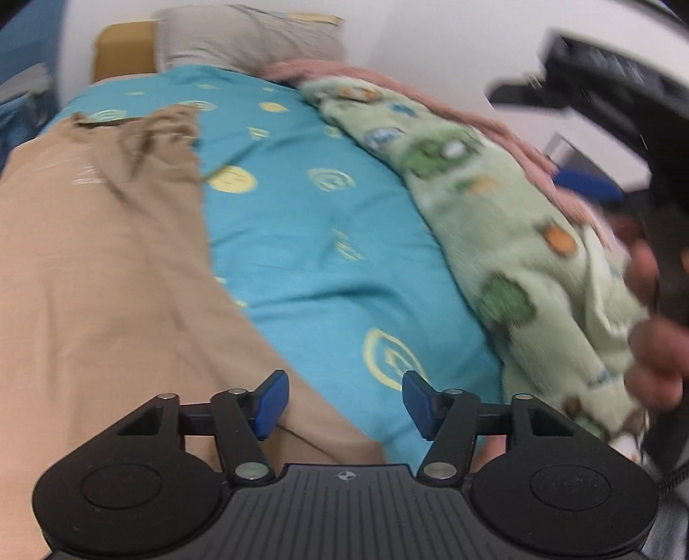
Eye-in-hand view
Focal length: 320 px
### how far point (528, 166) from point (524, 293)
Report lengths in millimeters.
Approximately 284 mm.

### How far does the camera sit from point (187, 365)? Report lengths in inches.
About 7.5 in from the camera.

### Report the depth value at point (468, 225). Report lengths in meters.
Roughly 0.384 m from the viewpoint.

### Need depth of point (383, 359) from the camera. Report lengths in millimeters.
271 mm.

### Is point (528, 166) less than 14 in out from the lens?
No.

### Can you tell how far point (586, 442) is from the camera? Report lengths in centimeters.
It's 5.8 cm away.

